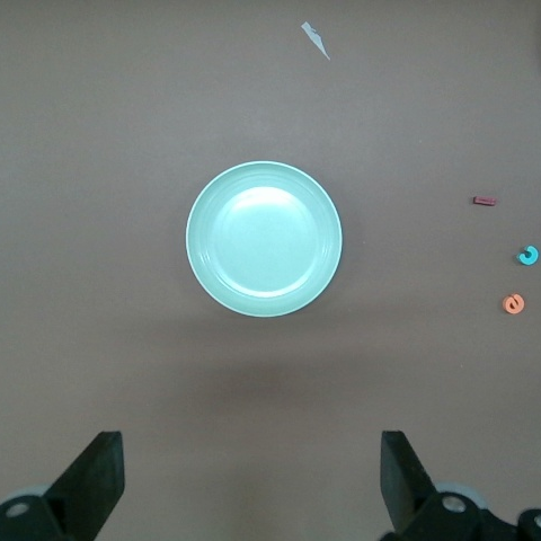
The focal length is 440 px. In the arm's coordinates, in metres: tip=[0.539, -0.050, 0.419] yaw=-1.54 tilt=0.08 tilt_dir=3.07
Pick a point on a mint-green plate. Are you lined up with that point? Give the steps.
Mint-green plate: pixel (263, 224)
Where the gripper would land: (275, 270)
Error right in the picture ≈ -0.015 m
Error up in the picture ≈ 0.059 m
Picture right, in the arm's axes = (cos(yaw), sin(yaw)) = (cos(-1.54), sin(-1.54)) = (0.031, -1.000)
Picture up, in the arm's axes = (-sin(yaw), cos(yaw)) = (1.000, 0.031)
Move = error right × picture right + error up × picture up = -0.015 × (0.031, -1.000) + 0.059 × (1.000, 0.031) = (0.059, 0.017) m
Goal = tip + move = (0.539, -0.050) + (0.059, 0.017) = (0.598, -0.033) m
Length of the move = √(0.059² + 0.017²) = 0.061 m
Lined up (within 0.02 m)? 0.061 ≥ 0.02, so no
